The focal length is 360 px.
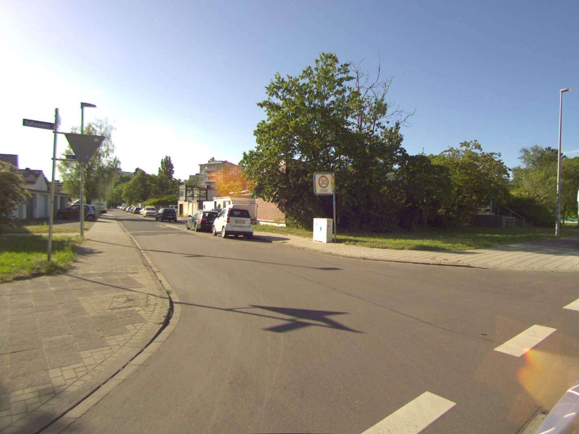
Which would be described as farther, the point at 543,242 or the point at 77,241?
the point at 543,242

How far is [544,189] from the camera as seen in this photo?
3227 centimetres

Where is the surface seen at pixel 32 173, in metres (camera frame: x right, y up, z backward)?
(-55.96, 9.13, -78.29)

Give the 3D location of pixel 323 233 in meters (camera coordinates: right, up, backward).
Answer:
(1.54, -0.72, -16.13)

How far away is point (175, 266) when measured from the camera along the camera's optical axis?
9.24m

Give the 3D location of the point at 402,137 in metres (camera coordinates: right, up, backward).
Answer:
(7.33, 4.94, -23.13)

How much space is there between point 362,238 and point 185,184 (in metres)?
46.0

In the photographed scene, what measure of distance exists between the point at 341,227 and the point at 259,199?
818 centimetres

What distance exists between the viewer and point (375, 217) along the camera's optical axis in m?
27.8

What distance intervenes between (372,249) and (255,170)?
1011 cm

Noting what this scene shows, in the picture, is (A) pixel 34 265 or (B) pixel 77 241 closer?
(A) pixel 34 265

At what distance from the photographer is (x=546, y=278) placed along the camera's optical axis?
339 inches

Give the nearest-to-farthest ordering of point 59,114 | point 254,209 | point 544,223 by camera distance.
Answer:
1. point 59,114
2. point 254,209
3. point 544,223

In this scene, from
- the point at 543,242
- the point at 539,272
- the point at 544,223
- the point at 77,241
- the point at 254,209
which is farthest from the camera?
the point at 544,223

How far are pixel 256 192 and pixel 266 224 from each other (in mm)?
4810

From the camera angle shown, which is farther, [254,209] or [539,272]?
[254,209]

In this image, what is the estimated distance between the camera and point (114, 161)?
47.9m

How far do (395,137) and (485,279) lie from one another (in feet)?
55.2

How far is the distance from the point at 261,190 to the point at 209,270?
51.5ft

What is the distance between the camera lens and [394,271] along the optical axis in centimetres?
899

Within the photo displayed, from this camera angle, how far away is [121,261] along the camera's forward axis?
9631mm

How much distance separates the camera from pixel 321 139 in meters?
21.4

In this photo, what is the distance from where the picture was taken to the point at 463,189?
81.4 ft
